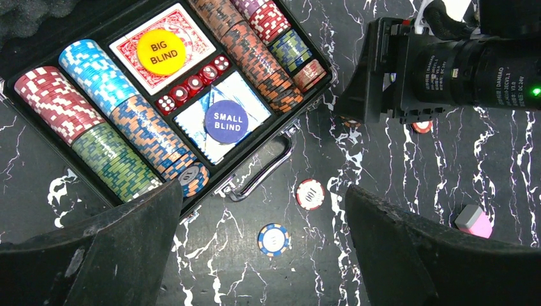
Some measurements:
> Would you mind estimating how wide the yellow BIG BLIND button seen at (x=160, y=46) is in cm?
Best guess: 4.7 centimeters.
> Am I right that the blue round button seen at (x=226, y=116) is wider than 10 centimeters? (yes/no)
no
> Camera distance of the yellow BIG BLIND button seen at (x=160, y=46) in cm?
Somewhere near 28.7 centimeters.
